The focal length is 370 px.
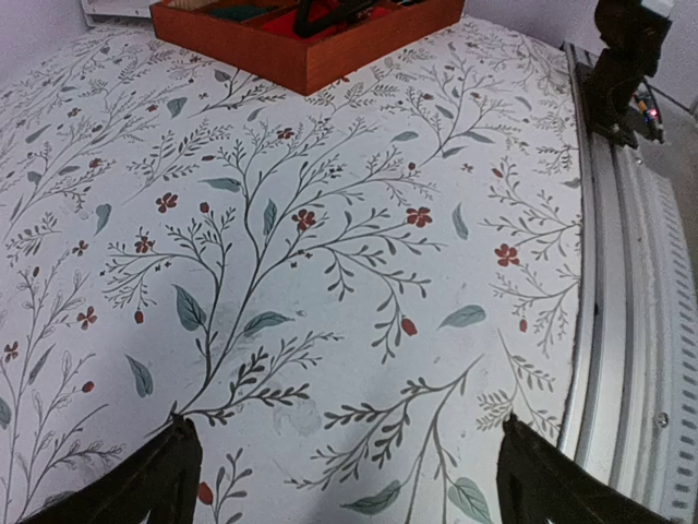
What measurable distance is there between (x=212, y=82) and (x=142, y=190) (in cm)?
14.8

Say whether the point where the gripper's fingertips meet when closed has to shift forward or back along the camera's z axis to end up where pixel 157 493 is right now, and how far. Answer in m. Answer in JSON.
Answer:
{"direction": "back", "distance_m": 0.025}

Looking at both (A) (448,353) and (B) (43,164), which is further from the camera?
(B) (43,164)

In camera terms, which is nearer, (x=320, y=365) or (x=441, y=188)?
(x=320, y=365)

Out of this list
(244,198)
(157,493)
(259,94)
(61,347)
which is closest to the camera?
(157,493)

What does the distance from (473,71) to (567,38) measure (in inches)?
12.95

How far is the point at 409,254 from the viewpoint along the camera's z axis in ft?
0.721

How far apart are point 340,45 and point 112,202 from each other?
23.2 centimetres

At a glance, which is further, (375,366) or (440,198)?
(440,198)

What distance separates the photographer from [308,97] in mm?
307

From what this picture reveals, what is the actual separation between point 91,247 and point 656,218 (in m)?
0.459

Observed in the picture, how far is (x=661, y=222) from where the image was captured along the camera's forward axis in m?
0.259

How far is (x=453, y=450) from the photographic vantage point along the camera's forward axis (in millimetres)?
158

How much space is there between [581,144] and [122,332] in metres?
0.414

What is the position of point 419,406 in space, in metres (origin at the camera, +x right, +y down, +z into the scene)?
(0.036, 0.073, 0.170)

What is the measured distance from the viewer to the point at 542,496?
6.4 cm

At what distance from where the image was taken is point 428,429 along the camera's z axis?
0.536 ft

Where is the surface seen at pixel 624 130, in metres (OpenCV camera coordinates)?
(0.318, -0.144, 0.325)

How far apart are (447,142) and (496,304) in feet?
0.474

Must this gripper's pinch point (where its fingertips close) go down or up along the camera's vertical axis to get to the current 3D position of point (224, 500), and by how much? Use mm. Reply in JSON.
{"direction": "down", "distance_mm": 58}

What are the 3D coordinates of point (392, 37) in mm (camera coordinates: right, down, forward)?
(50, -237, 354)

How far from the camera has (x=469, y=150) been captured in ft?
0.924

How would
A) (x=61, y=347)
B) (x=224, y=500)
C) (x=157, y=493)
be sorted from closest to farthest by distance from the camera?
1. (x=157, y=493)
2. (x=224, y=500)
3. (x=61, y=347)

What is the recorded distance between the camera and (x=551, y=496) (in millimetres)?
61

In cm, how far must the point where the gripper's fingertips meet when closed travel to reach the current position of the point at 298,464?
7.4

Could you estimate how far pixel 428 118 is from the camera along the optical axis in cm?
30.1

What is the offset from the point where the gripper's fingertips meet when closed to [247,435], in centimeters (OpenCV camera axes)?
(-4.6, 3.1, 6.2)
